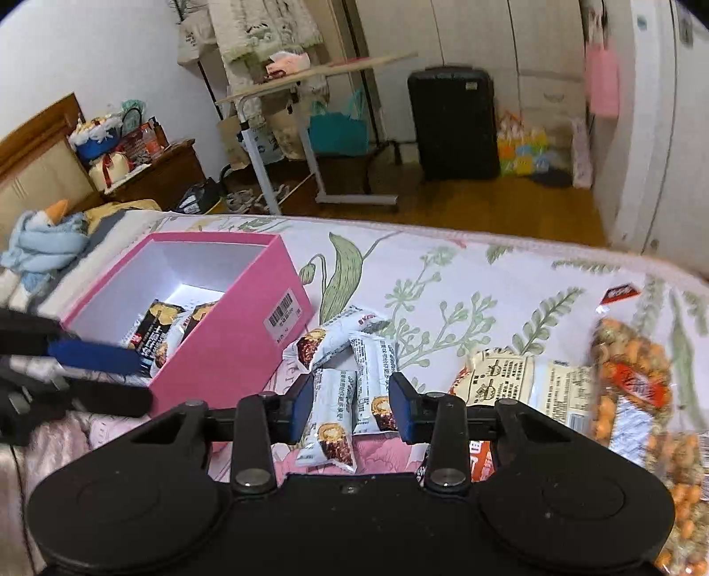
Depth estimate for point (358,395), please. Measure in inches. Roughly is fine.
Depth: 11 in.
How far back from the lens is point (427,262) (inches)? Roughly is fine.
Point (427,262) sits about 15 in away.
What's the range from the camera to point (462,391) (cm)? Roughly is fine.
It's roughly 24 cm from the lens.
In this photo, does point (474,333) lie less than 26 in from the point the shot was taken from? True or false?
True
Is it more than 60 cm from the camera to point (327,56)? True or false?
True
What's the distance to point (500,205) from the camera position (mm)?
1233 mm or so.
